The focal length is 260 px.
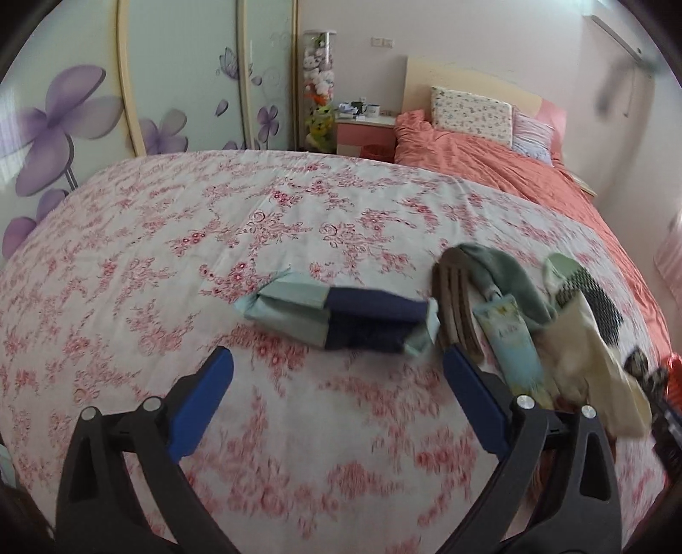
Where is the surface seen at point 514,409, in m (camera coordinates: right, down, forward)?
(0.056, 0.042, 0.062)

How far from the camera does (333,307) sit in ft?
0.481

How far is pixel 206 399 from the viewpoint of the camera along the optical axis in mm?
80

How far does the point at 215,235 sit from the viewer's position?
235 mm

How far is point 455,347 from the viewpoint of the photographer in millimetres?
103

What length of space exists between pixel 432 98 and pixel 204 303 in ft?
6.528

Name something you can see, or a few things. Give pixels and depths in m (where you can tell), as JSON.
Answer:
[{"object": "pale tube", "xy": [512, 341], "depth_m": 0.150}, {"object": "cream bag", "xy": [593, 354]}]

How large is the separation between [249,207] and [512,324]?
27.5 centimetres

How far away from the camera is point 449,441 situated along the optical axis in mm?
120

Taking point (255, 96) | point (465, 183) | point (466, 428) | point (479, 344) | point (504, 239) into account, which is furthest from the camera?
point (255, 96)

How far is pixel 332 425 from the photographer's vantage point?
128mm

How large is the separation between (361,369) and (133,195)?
1.362ft

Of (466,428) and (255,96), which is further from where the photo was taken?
(255,96)

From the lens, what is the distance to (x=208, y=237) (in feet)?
0.761

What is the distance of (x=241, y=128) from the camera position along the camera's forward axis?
124.7 cm

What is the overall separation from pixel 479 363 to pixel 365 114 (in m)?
2.019

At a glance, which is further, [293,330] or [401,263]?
[401,263]

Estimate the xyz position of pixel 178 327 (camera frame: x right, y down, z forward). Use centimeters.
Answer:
(-11.6, 3.5, 16.2)
